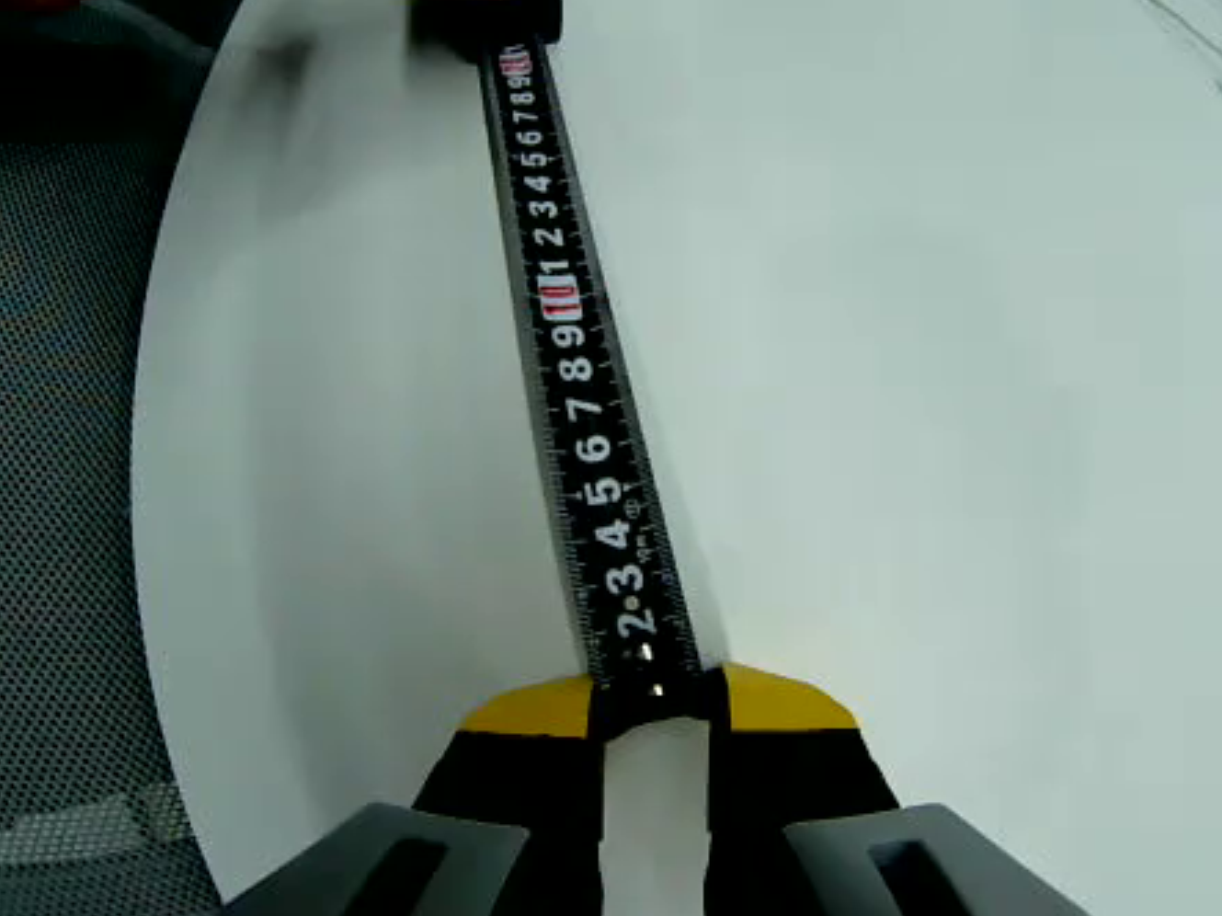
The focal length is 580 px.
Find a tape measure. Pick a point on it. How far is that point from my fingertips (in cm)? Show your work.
Where the fingertips would meet: pixel (678, 647), depth ≈ 12.5 cm
Tape measure: pixel (613, 547), depth ≈ 11.3 cm
Forward = object depth - fingertip depth = 11.3 - 12.5 = -1.2 cm
Right of the fingertips ≈ -1.3 cm
Down from the fingertips ≈ -2.8 cm
Distance = √(forward² + right² + down²) = √((-1.2)² + (-1.3)² + (-2.8)²) = 3.3 cm
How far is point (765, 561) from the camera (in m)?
0.130
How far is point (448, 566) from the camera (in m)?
0.131
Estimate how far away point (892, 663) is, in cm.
12.1
